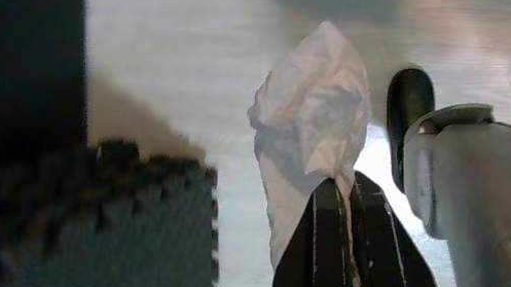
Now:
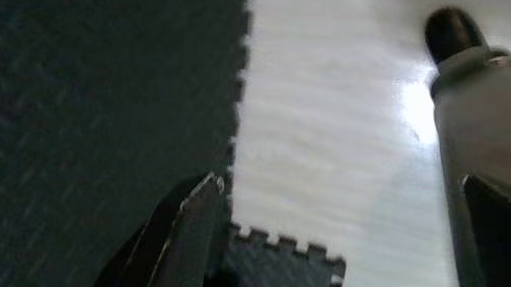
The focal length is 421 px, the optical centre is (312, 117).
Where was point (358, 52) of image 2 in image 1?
hidden
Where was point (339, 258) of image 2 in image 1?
out of view
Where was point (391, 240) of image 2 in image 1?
out of view
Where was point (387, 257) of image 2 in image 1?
out of view
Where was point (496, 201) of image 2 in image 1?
on the gripper
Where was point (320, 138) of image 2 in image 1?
out of view
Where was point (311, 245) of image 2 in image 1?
out of view
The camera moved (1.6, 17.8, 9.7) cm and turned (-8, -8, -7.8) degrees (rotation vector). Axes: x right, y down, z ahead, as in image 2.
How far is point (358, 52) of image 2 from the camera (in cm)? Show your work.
Match in image 1: hidden, so can't triangulate
Depth by eye ≈ 59.1 cm
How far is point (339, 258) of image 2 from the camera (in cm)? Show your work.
Match in image 1: out of view, so can't triangulate
Depth by eye ≈ 71.2 cm
